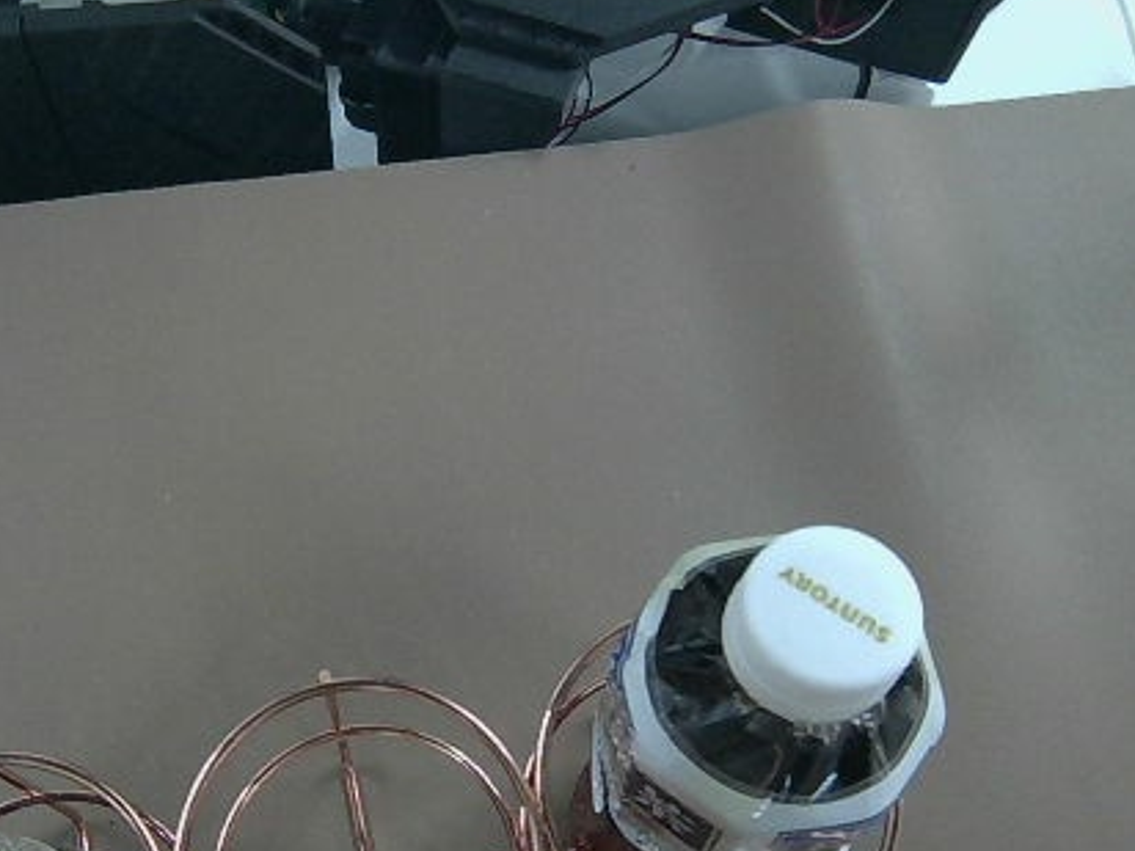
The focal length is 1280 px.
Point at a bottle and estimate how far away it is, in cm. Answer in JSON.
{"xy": [769, 714], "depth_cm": 29.3}
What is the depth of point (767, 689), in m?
0.279
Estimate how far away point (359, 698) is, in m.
0.495
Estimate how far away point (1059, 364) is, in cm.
54.6
